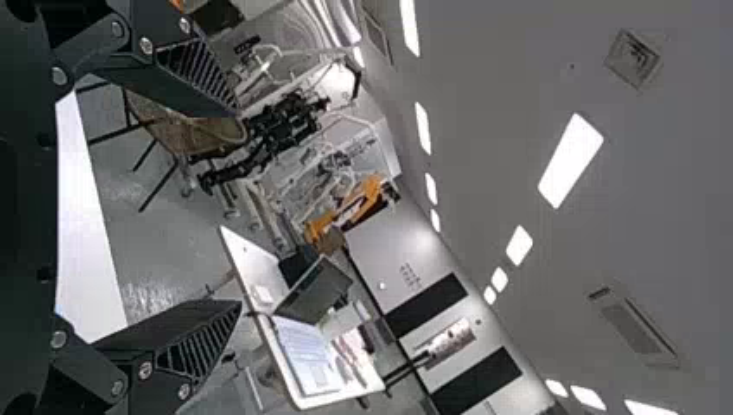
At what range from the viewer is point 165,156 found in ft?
9.667

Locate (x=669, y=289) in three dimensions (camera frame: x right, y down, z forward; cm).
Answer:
(222.1, 62.8, 277.8)

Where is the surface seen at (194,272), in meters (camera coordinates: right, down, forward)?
(-1.148, 0.430, 2.412)

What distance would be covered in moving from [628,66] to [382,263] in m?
6.233

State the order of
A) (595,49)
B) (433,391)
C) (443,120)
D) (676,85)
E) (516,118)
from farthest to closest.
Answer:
1. (433,391)
2. (443,120)
3. (516,118)
4. (595,49)
5. (676,85)

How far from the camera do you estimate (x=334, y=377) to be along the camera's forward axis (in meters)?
1.271

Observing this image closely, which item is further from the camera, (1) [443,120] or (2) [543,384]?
(2) [543,384]

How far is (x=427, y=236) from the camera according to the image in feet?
26.236

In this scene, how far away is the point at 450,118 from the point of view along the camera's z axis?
15.597ft

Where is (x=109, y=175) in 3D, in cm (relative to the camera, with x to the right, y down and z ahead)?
(-151.1, -17.4, 214.3)

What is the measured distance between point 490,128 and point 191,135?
9.727 ft

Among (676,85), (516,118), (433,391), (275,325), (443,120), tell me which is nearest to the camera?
(275,325)

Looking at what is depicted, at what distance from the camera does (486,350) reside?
25.919 feet

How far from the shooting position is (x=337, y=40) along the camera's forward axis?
5236 mm

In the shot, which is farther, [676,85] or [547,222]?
[547,222]

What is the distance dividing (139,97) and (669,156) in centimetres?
291.2

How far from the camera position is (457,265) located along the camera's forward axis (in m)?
7.977

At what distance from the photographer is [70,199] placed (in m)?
0.509

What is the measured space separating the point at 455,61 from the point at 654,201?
2.231m

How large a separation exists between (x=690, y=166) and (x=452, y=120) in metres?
2.931

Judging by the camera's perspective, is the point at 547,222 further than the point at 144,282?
Yes

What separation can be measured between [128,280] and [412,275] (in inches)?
254.13

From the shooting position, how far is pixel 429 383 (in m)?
7.741
